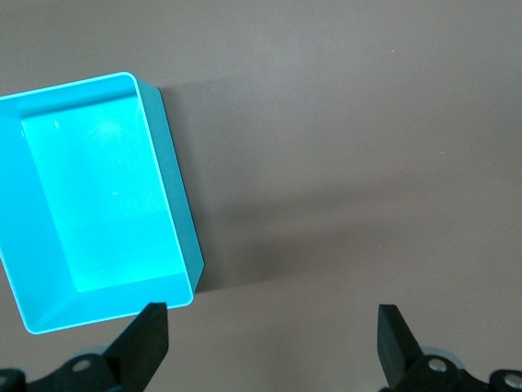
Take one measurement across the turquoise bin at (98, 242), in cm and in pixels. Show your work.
Actual span ≈ 32.9 cm
Opposite edges: (65, 83), (114, 318)
Span in pixels = √((114 − 65)² + (318 − 83)²) = 240 px
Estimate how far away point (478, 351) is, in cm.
61.9
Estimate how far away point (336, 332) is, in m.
0.609
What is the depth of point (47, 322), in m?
0.515
